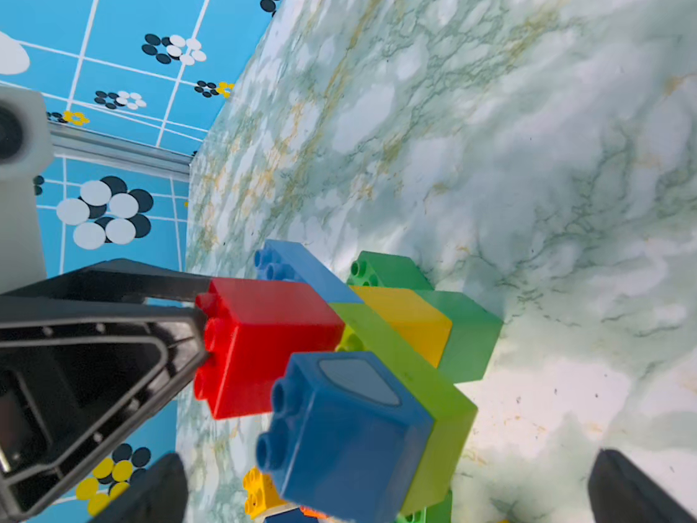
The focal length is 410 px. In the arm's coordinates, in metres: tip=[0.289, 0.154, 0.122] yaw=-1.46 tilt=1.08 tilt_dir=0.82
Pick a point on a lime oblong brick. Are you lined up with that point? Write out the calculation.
Lime oblong brick: at (451, 408)
Where the gripper would land, going straight down: (604, 430)
Error right in the picture ≈ -0.003 m
Error up in the picture ≈ 0.011 m
Picture right, in the arm's axes = (cos(yaw), sin(yaw)) = (cos(-1.46), sin(-1.46)) = (0.111, -0.994)
Picture up, in the arm's axes = (-sin(yaw), cos(yaw)) = (0.994, 0.111)
Move = error right × picture right + error up × picture up = -0.003 × (0.111, -0.994) + 0.011 × (0.994, 0.111) = (0.011, 0.004) m
Target = tip + move = (0.289, 0.154) + (0.011, 0.004) = (0.300, 0.158) m
Length of the move = √(0.011² + 0.004²) = 0.012 m
Lined up (within 0.02 m)? 0.012 < 0.02, so yes
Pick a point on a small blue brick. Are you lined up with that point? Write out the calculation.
Small blue brick: at (339, 450)
Where the gripper would land, going straight down: (604, 430)
Error right in the picture ≈ -0.014 m
Error up in the picture ≈ 0.003 m
Picture right, in the arm's axes = (cos(yaw), sin(yaw)) = (cos(-1.46), sin(-1.46)) = (0.111, -0.994)
Picture up, in the arm's axes = (-sin(yaw), cos(yaw)) = (0.994, 0.111)
Move = error right × picture right + error up × picture up = -0.014 × (0.111, -0.994) + 0.003 × (0.994, 0.111) = (0.001, 0.014) m
Target = tip + move = (0.289, 0.154) + (0.001, 0.014) = (0.290, 0.168) m
Length of the move = √(0.001² + 0.014²) = 0.014 m
Lined up (within 0.02 m)? 0.014 < 0.02, so yes
